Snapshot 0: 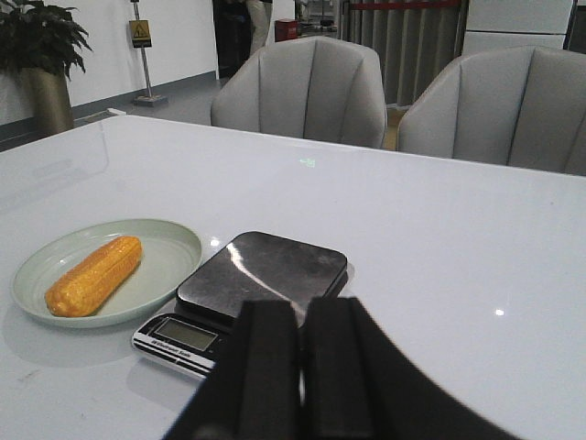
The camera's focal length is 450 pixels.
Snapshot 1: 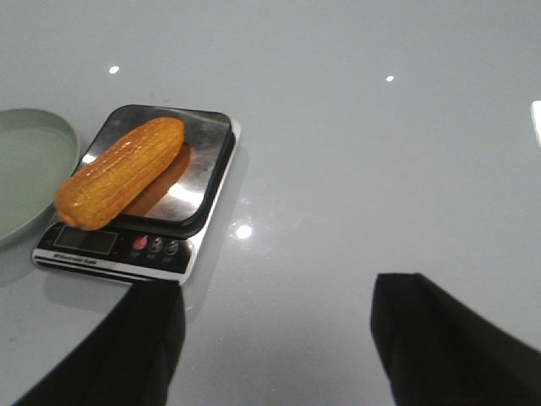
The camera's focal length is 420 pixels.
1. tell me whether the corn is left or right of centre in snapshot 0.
left
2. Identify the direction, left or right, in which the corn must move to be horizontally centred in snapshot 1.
right
